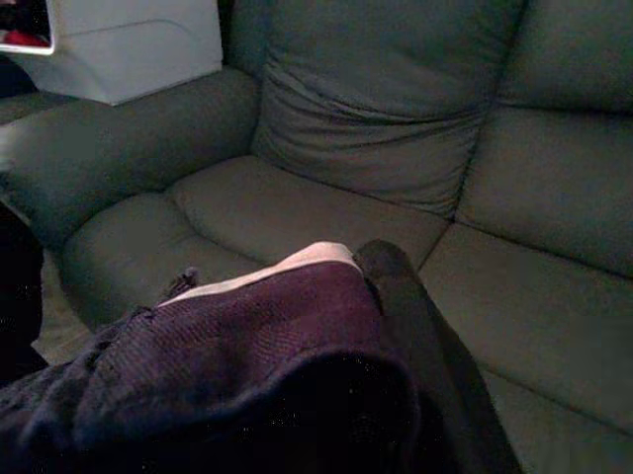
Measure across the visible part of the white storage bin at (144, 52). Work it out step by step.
True span: about 34.3 cm
Edges: (47, 52), (221, 52)
Apparent span = 221 - 47 = 174 px
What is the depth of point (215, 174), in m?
0.822
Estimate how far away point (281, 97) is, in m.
0.795
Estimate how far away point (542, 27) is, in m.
0.611
